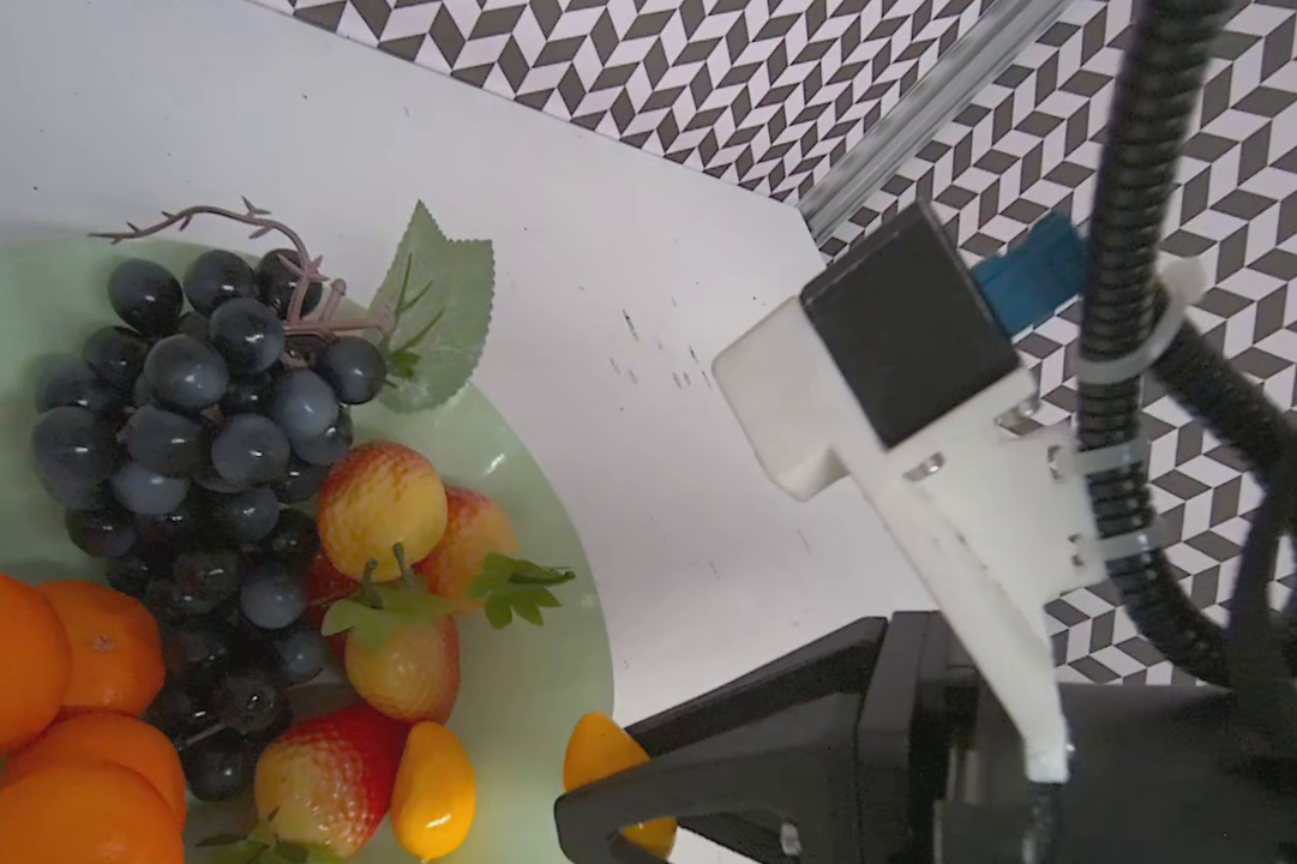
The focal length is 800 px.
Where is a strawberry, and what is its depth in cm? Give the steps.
Pixel: (328, 771)
Opposite edges: (260, 755), (392, 792)
Apparent size = √((392 − 260)² + (792 − 755)²) = 137 px
True size ≈ 3.9 cm
Distance = focal length × true size ÷ apparent size = 800 × 3.9 ÷ 137 = 22.8 cm
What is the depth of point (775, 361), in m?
0.15
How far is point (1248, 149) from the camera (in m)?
0.57
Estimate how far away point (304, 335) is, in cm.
22.5
